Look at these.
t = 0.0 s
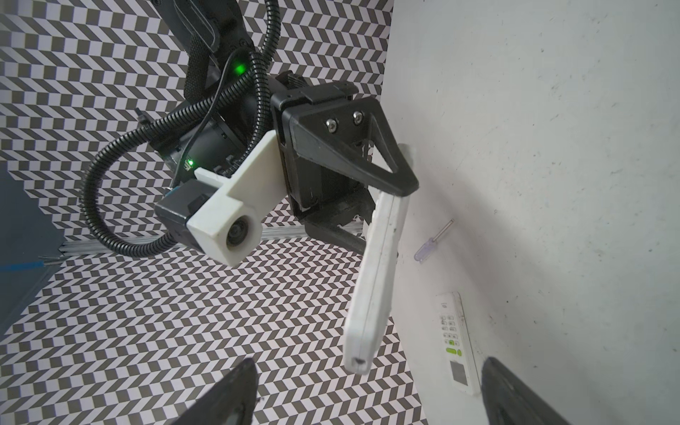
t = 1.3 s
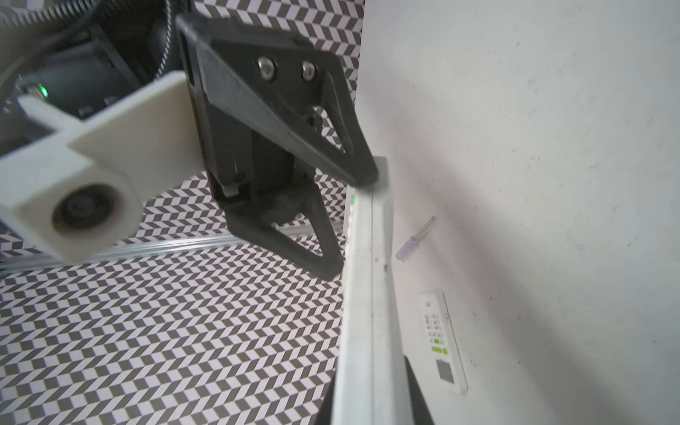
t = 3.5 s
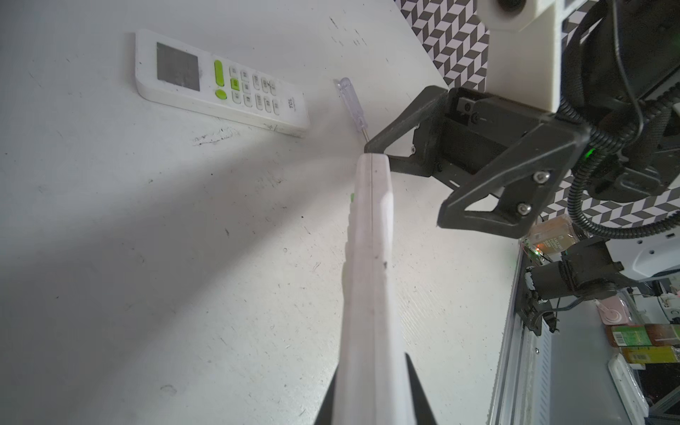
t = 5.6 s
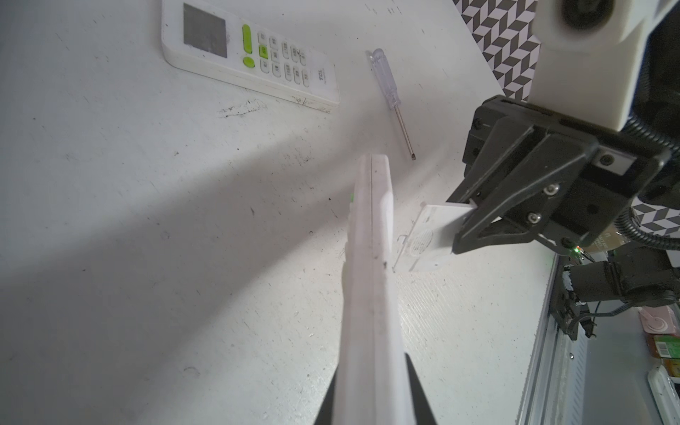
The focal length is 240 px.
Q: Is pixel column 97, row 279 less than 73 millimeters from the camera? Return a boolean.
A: False
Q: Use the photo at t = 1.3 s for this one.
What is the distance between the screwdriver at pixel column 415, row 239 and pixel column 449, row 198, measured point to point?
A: 114 millimeters
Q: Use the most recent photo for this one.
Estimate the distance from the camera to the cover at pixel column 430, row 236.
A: 130 millimeters
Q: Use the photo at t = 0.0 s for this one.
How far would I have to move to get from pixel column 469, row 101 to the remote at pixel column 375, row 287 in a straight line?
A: 310 millimeters
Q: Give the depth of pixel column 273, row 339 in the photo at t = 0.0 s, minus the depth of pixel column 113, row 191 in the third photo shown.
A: 458 millimeters
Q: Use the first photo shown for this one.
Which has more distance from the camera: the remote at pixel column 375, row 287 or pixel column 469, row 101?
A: Pixel column 469, row 101
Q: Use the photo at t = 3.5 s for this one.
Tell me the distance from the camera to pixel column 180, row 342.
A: 152 millimeters
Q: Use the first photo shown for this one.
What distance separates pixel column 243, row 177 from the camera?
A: 152 millimeters
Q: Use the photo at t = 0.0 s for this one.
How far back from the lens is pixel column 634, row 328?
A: 177 millimeters
